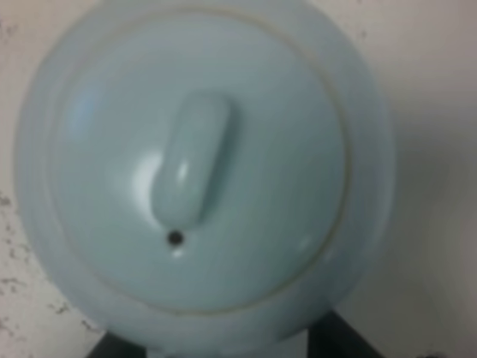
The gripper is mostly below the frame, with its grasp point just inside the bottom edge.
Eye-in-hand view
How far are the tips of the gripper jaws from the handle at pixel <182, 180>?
It measures 5.9 centimetres.

